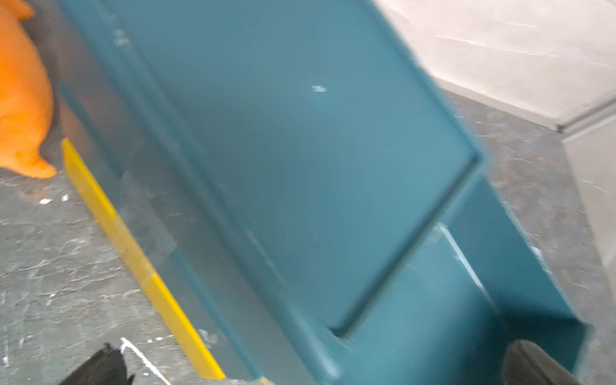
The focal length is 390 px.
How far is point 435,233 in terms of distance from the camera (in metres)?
0.218

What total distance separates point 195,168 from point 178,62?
0.168 ft

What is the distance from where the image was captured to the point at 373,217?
0.208 m

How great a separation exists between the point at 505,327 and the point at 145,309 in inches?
11.79

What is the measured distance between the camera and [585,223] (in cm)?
71.9

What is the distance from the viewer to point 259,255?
0.565ft

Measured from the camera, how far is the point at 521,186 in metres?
0.666

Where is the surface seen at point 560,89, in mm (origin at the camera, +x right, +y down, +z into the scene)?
(492, -189, 737)

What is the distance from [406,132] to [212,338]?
0.173 meters

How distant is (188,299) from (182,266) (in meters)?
0.034

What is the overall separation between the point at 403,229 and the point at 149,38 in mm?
157

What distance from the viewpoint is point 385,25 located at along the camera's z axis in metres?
0.261

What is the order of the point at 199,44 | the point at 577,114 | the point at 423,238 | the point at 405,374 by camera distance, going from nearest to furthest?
the point at 199,44, the point at 423,238, the point at 405,374, the point at 577,114

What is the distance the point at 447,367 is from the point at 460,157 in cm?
13.9

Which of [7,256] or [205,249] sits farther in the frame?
[7,256]

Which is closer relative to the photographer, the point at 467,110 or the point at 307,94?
the point at 307,94

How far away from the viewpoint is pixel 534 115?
0.792m

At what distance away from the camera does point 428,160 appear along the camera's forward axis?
0.241m

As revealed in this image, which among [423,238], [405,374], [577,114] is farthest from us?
[577,114]

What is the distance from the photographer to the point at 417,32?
0.593m

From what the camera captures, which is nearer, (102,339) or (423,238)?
(423,238)

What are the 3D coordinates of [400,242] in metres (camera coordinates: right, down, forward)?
(0.049, 0.024, 0.210)

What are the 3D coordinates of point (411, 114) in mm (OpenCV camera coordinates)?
(67, -48, 248)
